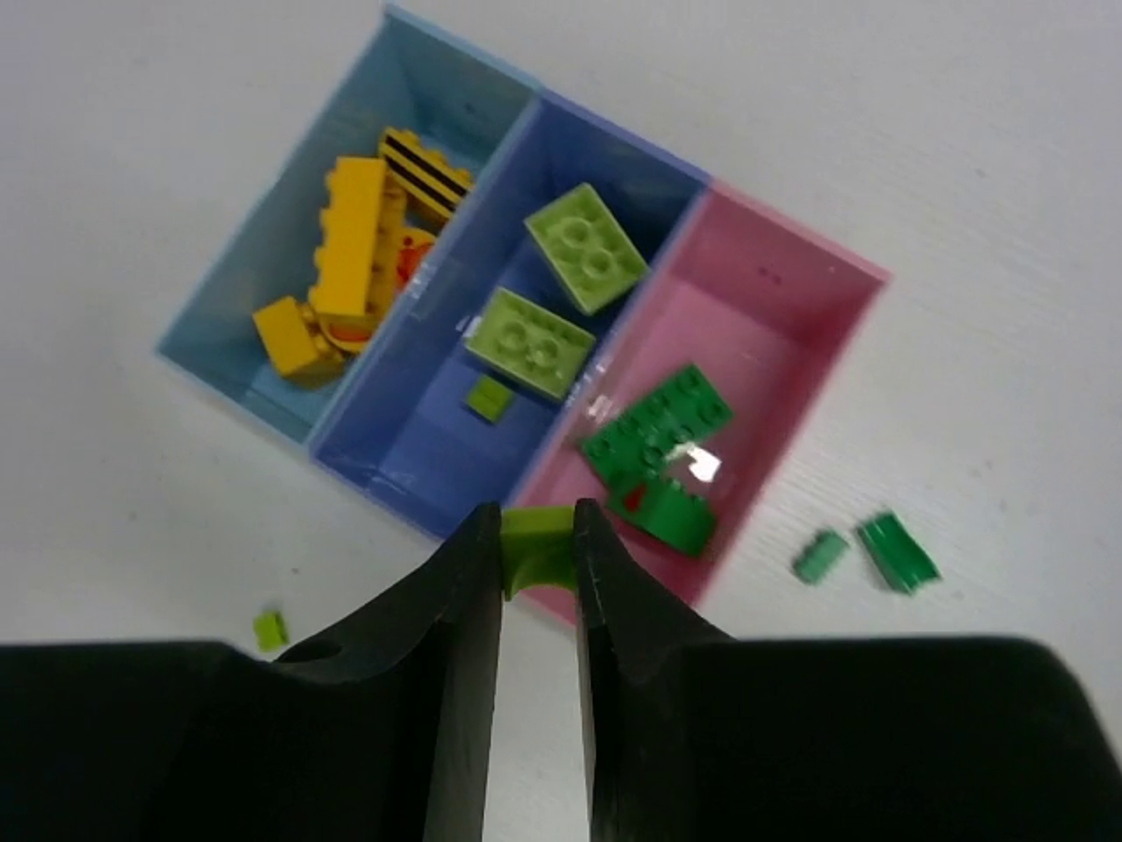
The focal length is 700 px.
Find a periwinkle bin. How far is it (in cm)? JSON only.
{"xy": [407, 442], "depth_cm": 32.0}
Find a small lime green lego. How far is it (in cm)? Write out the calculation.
Location: (540, 544)
Endpoints: (537, 507), (537, 586)
Span in the image = 586 - 507 = 79 px
True span ≈ 1.6 cm
Depth = focal length × true span / span in the image = 700 × 1.6 / 79 = 14.2 cm
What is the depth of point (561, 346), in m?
0.300
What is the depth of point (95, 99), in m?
0.360
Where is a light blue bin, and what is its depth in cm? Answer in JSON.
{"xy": [414, 93], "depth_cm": 31.8}
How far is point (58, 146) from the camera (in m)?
0.357
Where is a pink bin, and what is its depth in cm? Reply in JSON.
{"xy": [775, 313], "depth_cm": 31.3}
